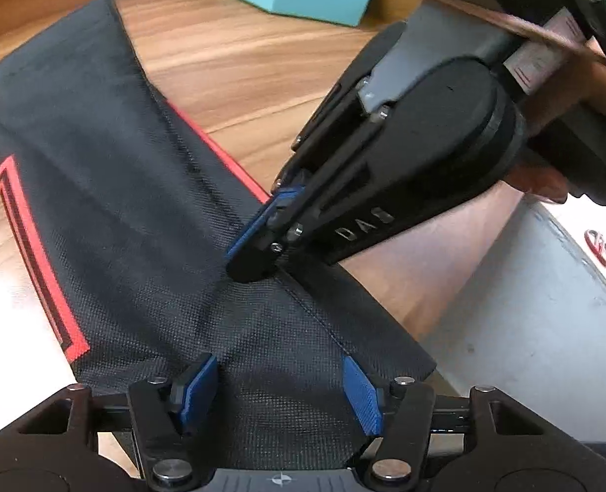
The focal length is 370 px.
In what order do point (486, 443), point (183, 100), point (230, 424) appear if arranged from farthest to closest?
1. point (183, 100)
2. point (230, 424)
3. point (486, 443)

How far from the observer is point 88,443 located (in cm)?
6.1

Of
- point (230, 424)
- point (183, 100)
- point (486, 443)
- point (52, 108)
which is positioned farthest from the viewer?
point (183, 100)

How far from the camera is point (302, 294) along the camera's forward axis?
153mm

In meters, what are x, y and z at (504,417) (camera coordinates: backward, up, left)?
(-0.078, -0.043, -0.053)

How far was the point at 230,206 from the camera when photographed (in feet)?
0.574

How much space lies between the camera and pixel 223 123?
0.858 ft

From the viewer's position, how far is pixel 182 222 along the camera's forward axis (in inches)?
6.57

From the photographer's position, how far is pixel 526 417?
0.240ft

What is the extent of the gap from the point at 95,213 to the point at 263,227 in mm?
88

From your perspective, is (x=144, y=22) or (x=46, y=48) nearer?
(x=46, y=48)

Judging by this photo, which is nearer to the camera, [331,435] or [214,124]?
[331,435]

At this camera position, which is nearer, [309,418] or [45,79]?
[309,418]

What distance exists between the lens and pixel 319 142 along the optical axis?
0.506 feet

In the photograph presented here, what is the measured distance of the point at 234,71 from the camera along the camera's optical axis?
0.318m

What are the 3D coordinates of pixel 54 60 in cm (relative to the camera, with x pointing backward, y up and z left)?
(-20.8, 14.9, 18.4)

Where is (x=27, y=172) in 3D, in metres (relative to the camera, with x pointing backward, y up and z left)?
(-0.164, 0.046, 0.154)

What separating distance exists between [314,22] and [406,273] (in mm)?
436

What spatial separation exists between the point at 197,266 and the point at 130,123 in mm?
104

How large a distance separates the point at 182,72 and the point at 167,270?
227 millimetres

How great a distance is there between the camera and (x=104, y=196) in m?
0.167

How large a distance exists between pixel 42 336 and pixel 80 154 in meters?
0.102

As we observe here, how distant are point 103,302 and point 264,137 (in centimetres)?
17.1
